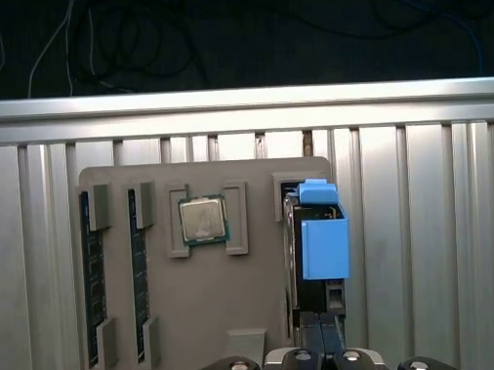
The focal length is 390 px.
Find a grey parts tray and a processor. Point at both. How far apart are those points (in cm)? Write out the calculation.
Grey parts tray: at (238, 312), depth ≈ 32.0 cm
Processor: at (203, 221), depth ≈ 30.5 cm
Difference across the image ≈ 8.2 cm
Depth difference = 32.0 − 30.5 = 1.5 cm
Total distance = √(difference across the image² + depth difference²) = √(8.2² + 1.5²) = 8.3 cm
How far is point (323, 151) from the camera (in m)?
0.327
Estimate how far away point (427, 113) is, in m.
0.329
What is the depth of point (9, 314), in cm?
32.2
